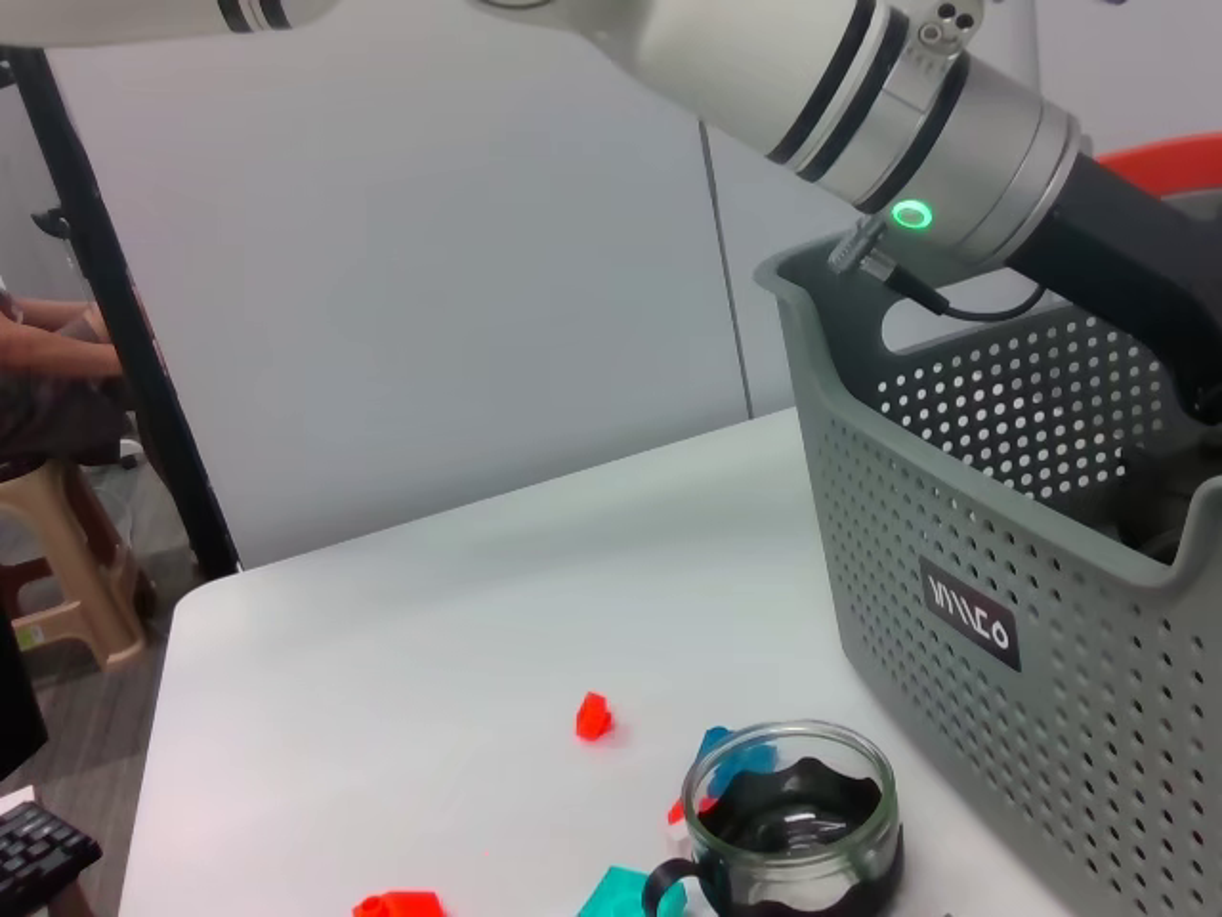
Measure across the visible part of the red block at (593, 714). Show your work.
Actual size ~ 2.2 cm
Edges: (593, 692), (593, 740)
Apparent size = 740 - 692 = 48 px
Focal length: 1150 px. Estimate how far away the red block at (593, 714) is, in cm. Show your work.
Distance = focal length * actual size / apparent size = 1150 * 2.2 / 48 = 52.7 cm
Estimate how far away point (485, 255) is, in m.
0.793
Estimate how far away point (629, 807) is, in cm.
49.1
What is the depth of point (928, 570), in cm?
40.7
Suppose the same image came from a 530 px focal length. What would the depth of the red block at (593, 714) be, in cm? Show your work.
Distance = focal length * actual size / apparent size = 530 * 2.2 / 48 = 24.3 cm
